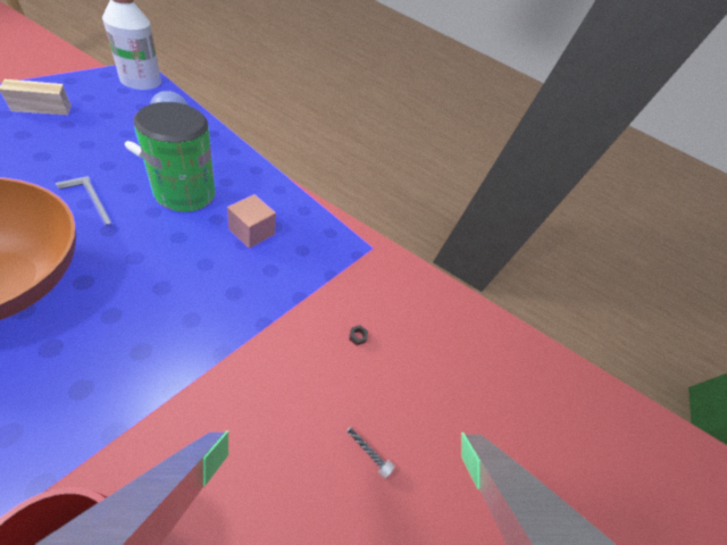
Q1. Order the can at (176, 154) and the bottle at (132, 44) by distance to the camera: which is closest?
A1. The can

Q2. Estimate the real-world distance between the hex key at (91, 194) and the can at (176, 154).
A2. 13.6cm

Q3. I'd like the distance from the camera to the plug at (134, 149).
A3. 49.0cm

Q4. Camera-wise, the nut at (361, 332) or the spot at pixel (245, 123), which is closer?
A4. The nut at (361, 332)

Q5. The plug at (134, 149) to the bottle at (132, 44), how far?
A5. 18.4cm

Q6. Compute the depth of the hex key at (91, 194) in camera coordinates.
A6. 43.2cm

